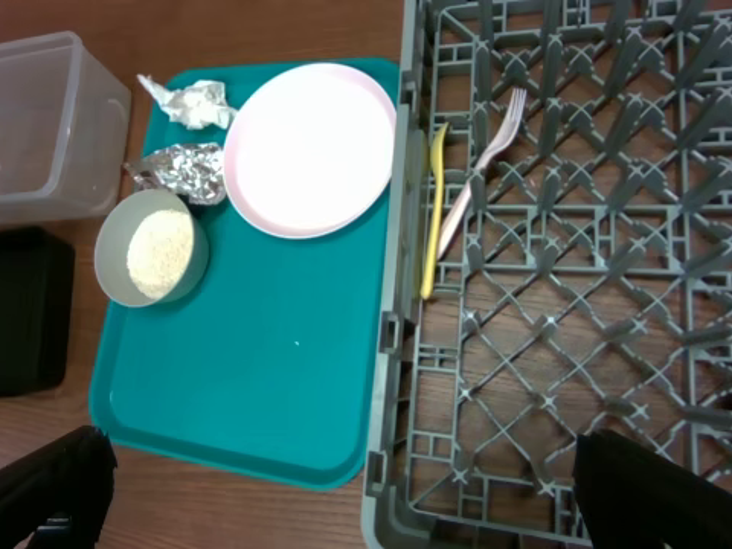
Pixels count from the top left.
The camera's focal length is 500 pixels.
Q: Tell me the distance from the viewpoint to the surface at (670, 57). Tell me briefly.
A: Looks like 0.43 m.
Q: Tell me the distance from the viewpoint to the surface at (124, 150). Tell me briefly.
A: Looks like 0.57 m.
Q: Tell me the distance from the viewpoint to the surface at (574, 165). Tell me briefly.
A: Looks like 0.41 m.
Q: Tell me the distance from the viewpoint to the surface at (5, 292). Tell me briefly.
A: Looks like 0.57 m.
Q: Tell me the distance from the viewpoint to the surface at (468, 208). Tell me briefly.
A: Looks like 0.43 m.
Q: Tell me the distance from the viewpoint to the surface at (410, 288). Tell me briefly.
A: Looks like 0.40 m.
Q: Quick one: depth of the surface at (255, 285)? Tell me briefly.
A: The camera is 0.49 m from the surface at (255, 285).
